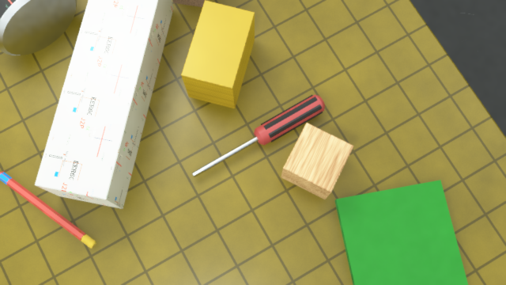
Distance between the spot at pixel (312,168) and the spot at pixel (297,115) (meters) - 0.062 m
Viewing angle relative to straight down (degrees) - 14°
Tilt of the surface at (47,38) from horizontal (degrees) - 90°
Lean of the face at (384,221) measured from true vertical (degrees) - 90°
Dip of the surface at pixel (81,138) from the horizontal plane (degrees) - 0°
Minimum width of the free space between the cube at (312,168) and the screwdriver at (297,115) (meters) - 0.007 m
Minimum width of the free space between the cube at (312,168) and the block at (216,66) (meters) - 0.069 m
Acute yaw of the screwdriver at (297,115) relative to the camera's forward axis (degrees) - 60°
